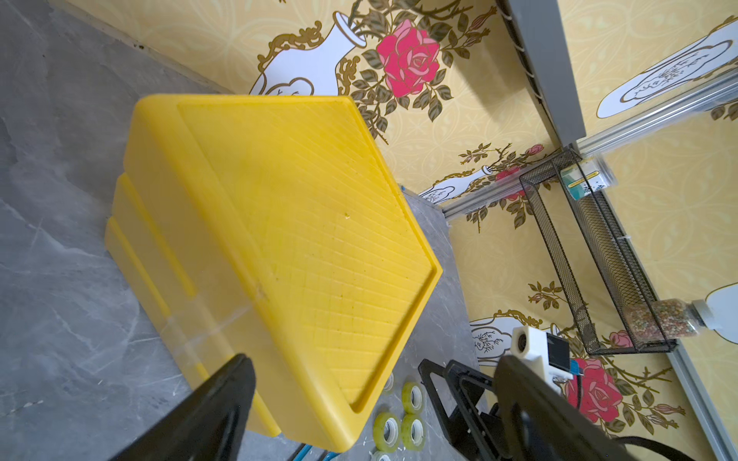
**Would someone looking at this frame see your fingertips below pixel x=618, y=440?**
no

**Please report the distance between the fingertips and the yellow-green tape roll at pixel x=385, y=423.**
around 42.9cm

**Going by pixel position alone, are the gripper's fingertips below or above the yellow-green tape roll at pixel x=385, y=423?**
above

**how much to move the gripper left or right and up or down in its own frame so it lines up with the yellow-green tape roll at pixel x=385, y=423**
right: 2.5cm, then down: 38.8cm

